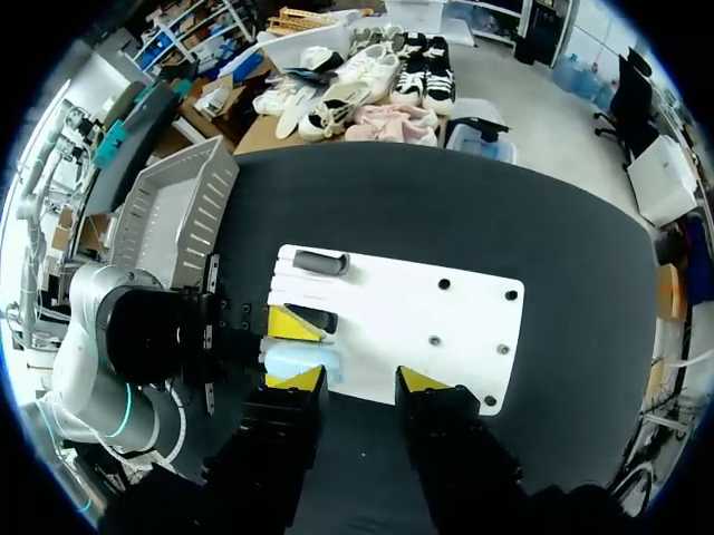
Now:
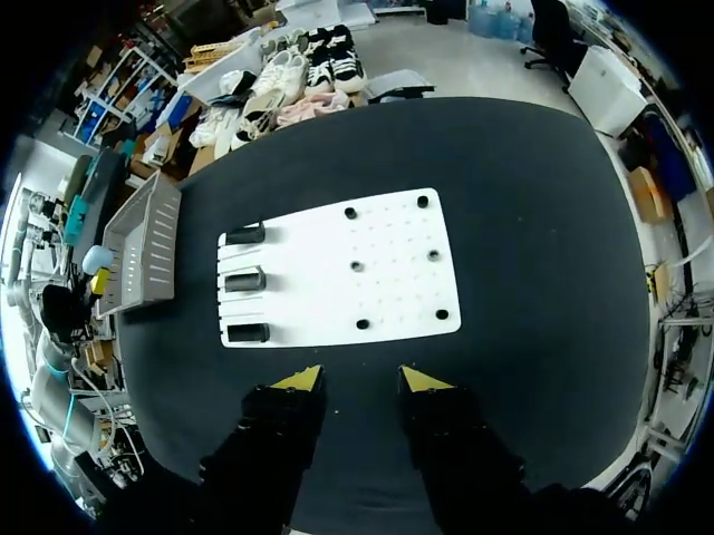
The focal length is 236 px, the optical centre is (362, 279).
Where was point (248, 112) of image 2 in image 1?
[328, 97]
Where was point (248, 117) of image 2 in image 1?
[327, 103]
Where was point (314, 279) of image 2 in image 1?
[386, 338]
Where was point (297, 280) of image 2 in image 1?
[369, 333]
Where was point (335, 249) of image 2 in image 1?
[417, 314]
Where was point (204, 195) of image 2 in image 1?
[267, 183]
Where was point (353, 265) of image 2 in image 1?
[432, 339]
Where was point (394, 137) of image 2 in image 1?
[499, 208]
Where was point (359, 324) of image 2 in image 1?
hidden
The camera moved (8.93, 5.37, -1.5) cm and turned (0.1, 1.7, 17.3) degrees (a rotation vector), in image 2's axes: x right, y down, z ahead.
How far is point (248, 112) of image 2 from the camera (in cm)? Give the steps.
In image 1: (328, 97)
Lens distortion: too large to triangulate
Depth ~ 50.6 cm
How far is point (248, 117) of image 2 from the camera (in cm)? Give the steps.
In image 1: (327, 103)
Lens distortion: too large to triangulate
Depth ~ 51.8 cm
